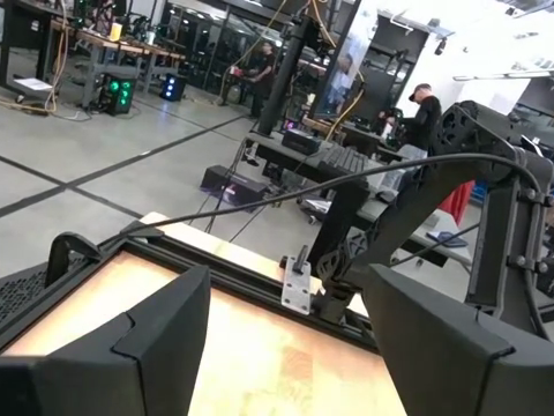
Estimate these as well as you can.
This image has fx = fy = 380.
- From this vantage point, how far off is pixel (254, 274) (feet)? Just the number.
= 2.2
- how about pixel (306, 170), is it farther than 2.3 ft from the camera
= yes
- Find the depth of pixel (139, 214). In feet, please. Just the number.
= 8.0
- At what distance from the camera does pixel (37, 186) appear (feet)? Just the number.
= 7.5
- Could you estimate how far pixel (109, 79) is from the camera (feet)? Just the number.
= 13.6
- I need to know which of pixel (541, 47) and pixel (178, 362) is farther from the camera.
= pixel (541, 47)
